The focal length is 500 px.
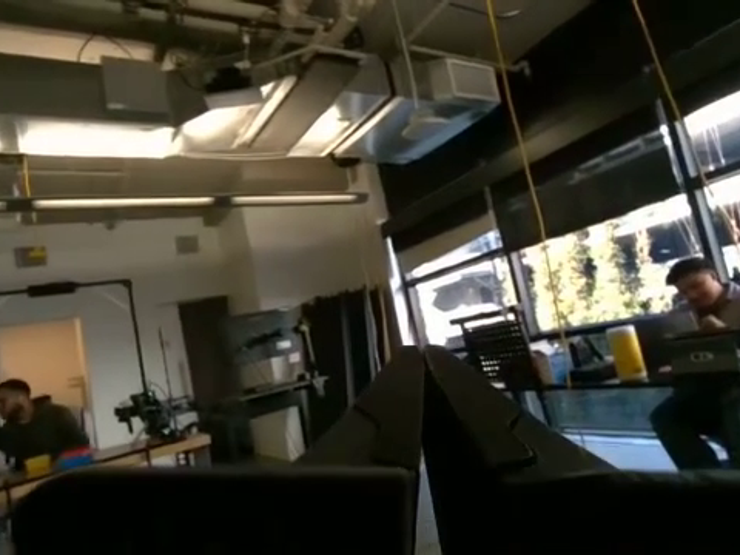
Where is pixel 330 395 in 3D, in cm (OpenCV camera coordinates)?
(-31.2, 93.6, 395.5)

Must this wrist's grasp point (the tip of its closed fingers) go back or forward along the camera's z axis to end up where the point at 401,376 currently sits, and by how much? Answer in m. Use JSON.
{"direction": "back", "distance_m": 0.024}

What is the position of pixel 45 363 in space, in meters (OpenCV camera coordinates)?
(-2.028, 0.535, 3.115)

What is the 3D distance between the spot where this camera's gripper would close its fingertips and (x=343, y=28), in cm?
314.5

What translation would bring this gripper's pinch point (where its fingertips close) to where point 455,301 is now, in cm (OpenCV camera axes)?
(73.4, 18.9, 424.3)

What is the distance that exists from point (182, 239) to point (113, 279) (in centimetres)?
57.8

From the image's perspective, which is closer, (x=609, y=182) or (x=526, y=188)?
(x=609, y=182)

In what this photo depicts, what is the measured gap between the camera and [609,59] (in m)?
2.97

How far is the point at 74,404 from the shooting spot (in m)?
3.10

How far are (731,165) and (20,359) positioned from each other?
4321mm

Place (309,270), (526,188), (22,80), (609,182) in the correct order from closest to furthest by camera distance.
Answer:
(22,80), (609,182), (526,188), (309,270)

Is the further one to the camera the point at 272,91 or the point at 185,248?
the point at 185,248

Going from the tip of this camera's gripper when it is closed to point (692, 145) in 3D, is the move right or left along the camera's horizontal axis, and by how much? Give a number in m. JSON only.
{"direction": "right", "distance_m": 1.873}

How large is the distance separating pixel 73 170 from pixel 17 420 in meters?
1.80

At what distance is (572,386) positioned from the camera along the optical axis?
2.46 meters

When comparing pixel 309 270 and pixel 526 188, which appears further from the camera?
pixel 309 270

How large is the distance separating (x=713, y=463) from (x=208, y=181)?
3.80m

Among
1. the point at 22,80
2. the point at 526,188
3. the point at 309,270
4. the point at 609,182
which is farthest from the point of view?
the point at 309,270

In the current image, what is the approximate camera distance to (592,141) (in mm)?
3328

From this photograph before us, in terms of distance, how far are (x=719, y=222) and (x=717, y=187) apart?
0.665 feet

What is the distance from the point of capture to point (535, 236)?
12.230 feet

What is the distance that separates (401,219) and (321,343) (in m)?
1.34

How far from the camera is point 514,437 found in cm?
6.4

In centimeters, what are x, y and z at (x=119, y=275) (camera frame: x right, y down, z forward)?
(-177.2, -1.6, 354.1)

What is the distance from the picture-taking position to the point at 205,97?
10.138 ft

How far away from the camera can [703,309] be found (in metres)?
2.33

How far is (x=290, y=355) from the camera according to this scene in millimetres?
3553
